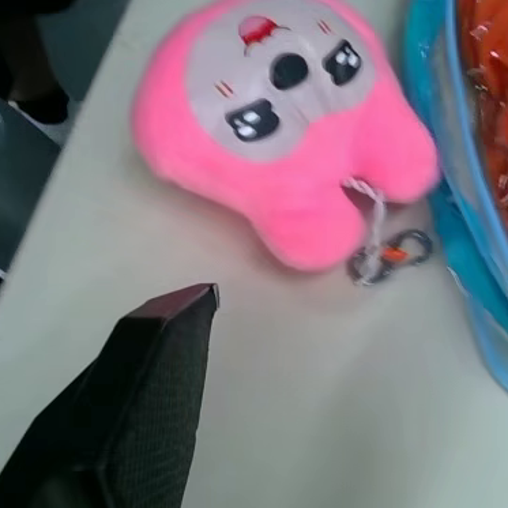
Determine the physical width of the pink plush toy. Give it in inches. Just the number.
3.2
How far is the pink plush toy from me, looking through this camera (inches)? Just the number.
6.7
